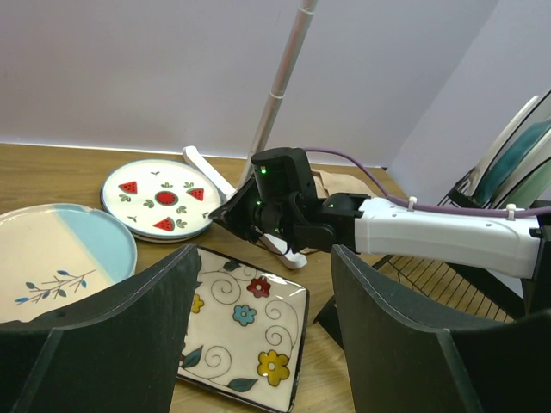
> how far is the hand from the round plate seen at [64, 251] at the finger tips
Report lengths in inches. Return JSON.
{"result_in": 16.9}
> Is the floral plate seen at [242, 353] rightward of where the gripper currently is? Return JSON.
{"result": false}
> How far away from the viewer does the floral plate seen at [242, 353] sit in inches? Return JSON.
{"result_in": 18.3}
